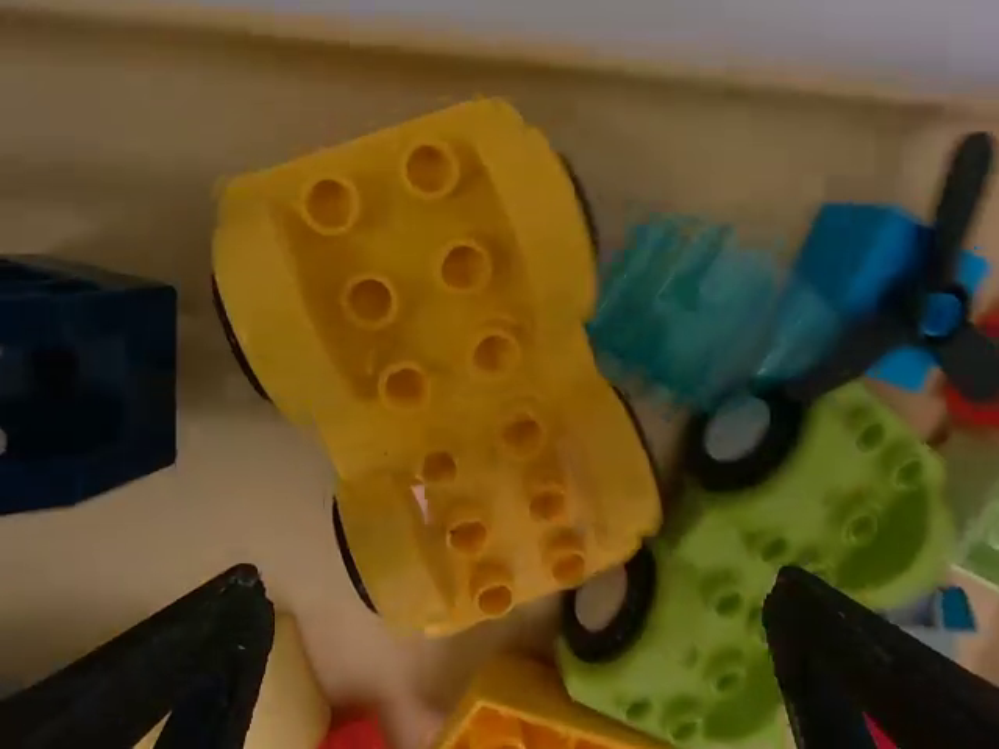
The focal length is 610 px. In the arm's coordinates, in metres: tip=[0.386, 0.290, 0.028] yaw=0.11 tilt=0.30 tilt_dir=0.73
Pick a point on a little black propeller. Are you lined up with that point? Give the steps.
Little black propeller: at (940, 297)
Going straight down, the gripper lands at: (485, 526)
Offset right in the image ≈ 0.094 m
Offset up in the image ≈ 0.041 m
Image right, in the arm's axes = (cos(yaw), sin(yaw)) = (cos(0.11), sin(0.11)) = (0.994, 0.110)
Image up, in the arm's axes = (-sin(yaw), cos(yaw)) = (-0.110, 0.994)
Move = offset right · image right + offset up · image up = 0.094 · (0.994, 0.110) + 0.041 · (-0.110, 0.994) = (0.089, 0.051) m
New position = tip + move = (0.386, 0.290) + (0.089, 0.051) = (0.475, 0.341) m
Distance to move = √(0.089² + 0.051²) = 0.103 m
Lined up (within 0.02 m)? 0.103 ≥ 0.02, so no
